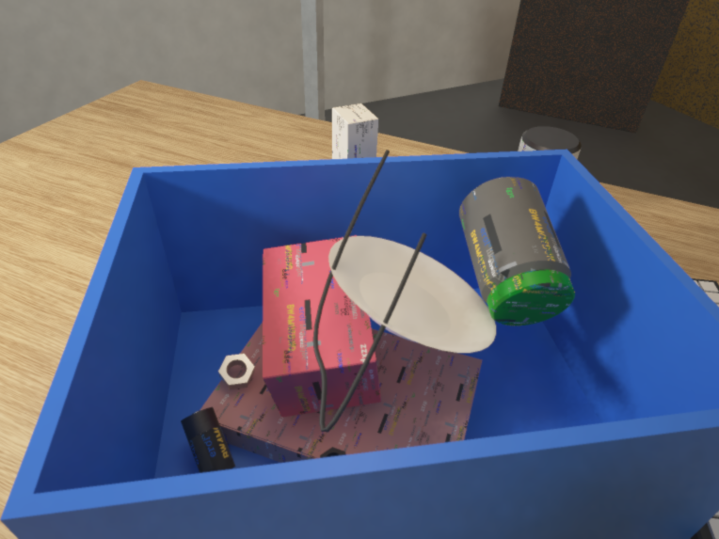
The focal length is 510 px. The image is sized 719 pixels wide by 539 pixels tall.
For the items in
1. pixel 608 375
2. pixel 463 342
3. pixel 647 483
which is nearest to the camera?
pixel 647 483

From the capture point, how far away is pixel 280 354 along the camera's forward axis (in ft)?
1.25

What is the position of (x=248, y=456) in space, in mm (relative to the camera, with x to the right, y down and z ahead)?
(-91, 153, 422)

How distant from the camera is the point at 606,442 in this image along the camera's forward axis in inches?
10.00

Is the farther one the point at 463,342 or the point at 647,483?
the point at 463,342

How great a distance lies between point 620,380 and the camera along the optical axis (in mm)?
422

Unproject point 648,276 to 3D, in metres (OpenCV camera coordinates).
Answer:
(0.215, 0.005, 0.379)

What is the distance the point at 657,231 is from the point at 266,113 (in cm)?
66.9

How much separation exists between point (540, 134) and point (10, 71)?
2.57 metres

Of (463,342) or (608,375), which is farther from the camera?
(608,375)

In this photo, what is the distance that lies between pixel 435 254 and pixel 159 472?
1.072 feet

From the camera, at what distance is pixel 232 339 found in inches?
20.41

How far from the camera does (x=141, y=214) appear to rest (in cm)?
42.3

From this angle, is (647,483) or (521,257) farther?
(521,257)

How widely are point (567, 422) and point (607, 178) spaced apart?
2523 mm

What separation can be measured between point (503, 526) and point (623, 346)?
193mm

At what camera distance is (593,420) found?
1.499ft

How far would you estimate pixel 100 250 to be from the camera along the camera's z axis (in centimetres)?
62.4

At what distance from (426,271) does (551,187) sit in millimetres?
165

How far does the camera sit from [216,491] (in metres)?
0.23

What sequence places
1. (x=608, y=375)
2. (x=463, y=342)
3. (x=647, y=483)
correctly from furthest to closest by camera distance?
(x=608, y=375) → (x=463, y=342) → (x=647, y=483)

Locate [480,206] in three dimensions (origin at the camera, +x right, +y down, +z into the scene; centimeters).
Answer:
(10.1, -5.3, 42.5)

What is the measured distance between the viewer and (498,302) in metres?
0.39
